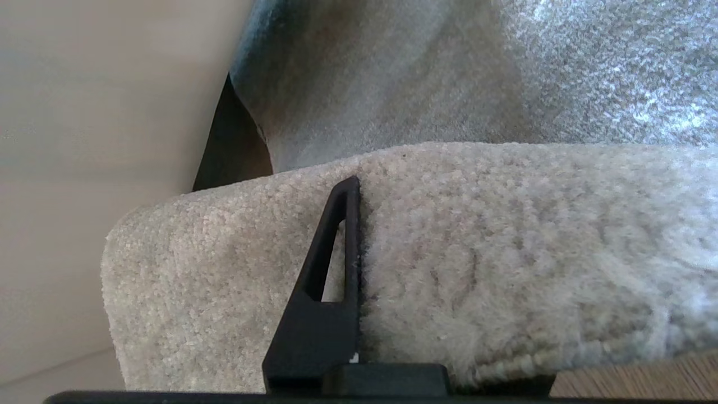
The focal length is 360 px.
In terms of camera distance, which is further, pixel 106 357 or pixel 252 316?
pixel 106 357

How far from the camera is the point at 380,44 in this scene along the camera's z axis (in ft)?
1.025

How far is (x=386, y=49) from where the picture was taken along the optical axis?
1.010ft

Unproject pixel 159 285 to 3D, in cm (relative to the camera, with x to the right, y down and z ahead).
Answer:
(-9.1, 3.8, 16.4)

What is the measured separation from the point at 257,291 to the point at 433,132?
0.634 ft

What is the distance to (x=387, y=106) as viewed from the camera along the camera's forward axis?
316mm

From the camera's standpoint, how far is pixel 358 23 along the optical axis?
1.076ft

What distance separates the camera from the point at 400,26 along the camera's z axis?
29.4 centimetres

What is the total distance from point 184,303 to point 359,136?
0.753 feet

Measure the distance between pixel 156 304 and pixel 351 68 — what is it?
26.3cm

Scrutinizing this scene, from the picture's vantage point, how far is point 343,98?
14.03 inches

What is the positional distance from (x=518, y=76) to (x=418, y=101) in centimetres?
7.9

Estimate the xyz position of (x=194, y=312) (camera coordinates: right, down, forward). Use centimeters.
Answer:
(-7.0, 4.7, 15.4)

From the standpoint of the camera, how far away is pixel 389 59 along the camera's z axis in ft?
1.008

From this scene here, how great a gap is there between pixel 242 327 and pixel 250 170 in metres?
0.395

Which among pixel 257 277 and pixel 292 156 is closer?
pixel 257 277

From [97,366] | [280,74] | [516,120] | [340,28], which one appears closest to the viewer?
[516,120]

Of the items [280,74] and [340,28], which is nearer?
[340,28]

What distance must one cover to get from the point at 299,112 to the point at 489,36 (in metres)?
0.230

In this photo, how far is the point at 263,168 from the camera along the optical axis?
1.607ft

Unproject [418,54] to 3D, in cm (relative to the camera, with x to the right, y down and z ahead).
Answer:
(4.6, -11.7, 28.6)

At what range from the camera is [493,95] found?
247 mm

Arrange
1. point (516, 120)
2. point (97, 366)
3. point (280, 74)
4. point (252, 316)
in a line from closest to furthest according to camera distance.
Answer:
point (252, 316) < point (516, 120) < point (280, 74) < point (97, 366)
